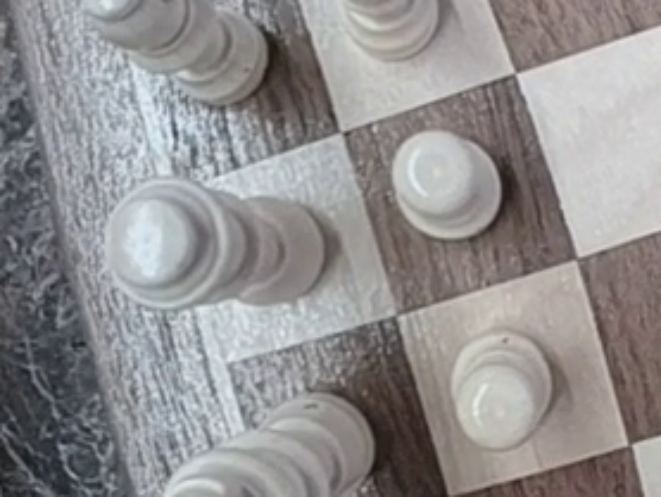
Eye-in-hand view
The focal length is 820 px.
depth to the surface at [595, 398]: 12.1 cm
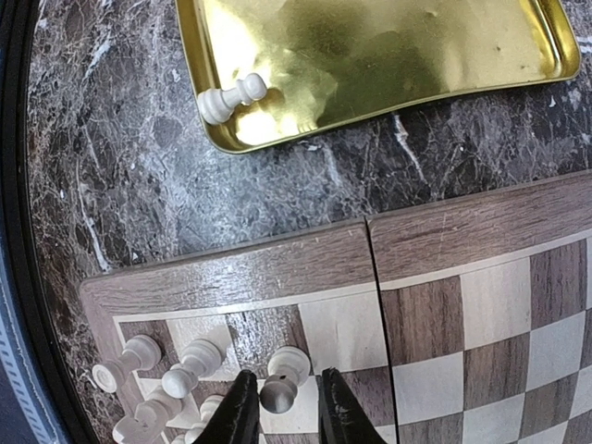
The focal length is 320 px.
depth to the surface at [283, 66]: 12.6 cm
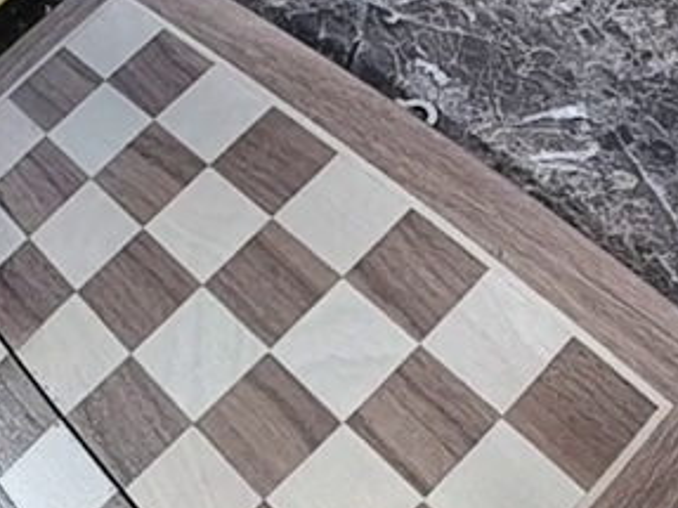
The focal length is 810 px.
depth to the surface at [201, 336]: 23.4 cm
